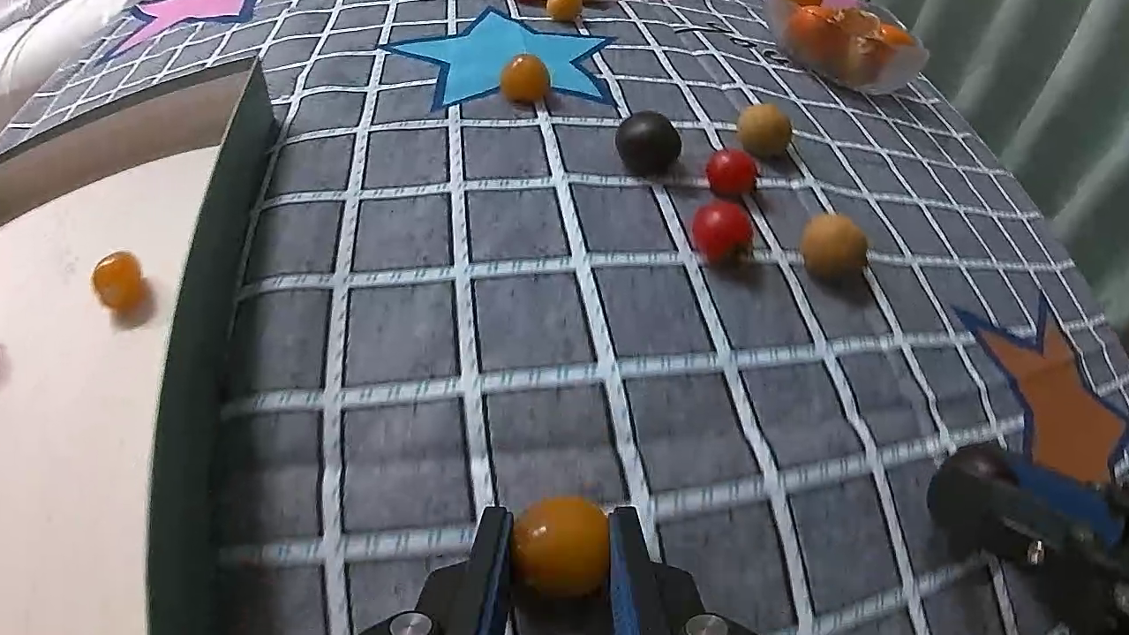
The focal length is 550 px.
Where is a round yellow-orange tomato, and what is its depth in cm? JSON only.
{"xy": [559, 543], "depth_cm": 11.1}
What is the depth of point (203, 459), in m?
0.12
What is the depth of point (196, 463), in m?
0.12
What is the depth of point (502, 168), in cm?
20.0
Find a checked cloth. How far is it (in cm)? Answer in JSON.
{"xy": [395, 344], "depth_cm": 15.4}
